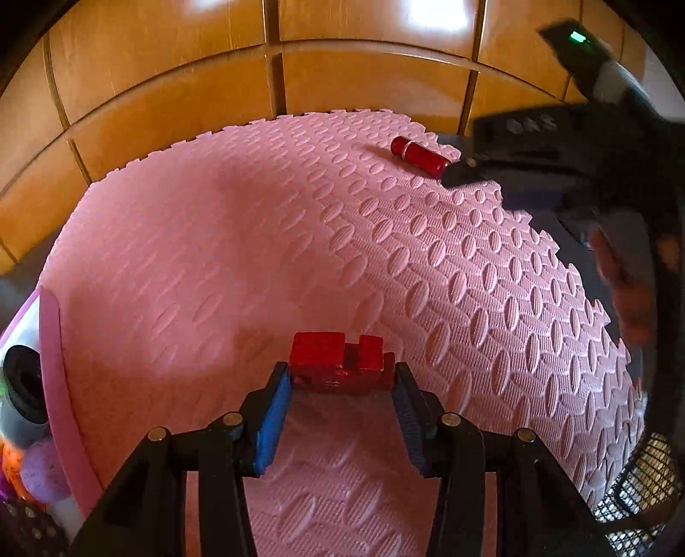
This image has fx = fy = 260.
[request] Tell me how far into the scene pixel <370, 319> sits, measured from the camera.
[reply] 14.9 centimetres
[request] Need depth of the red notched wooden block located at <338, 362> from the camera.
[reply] 9.6 centimetres
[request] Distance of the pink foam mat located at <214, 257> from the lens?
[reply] 17.3 centimetres
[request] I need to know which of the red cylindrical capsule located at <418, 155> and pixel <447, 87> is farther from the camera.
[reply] Pixel <447, 87>
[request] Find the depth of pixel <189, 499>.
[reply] 8.5 centimetres
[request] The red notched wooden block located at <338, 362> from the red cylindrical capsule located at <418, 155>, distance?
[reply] 23.7 centimetres
